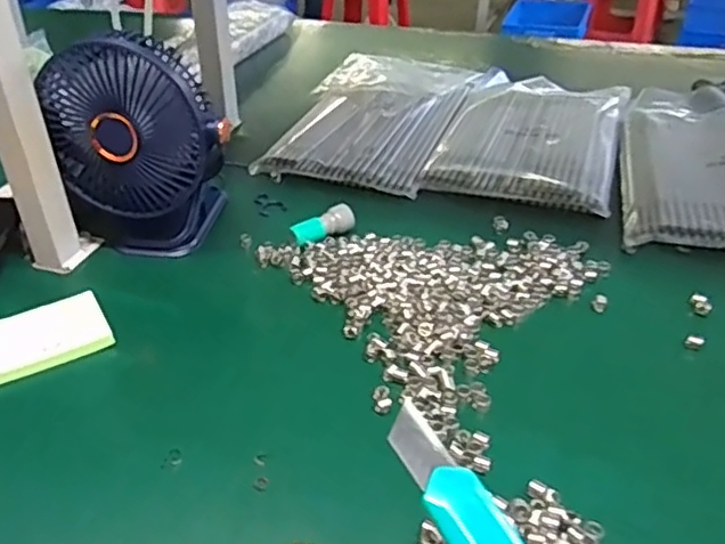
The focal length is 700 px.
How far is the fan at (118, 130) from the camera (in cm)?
59.4
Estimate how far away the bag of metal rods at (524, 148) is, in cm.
79.0
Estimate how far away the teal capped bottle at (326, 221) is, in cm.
63.5
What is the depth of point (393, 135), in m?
0.825
